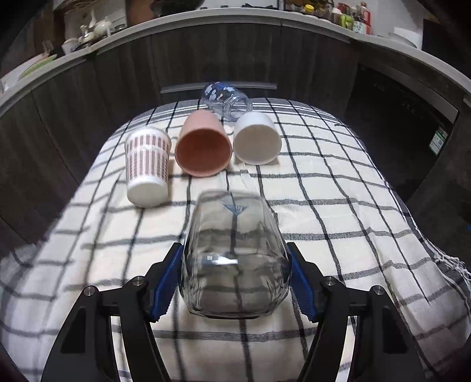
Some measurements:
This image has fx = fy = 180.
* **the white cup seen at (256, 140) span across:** 6.4 centimetres
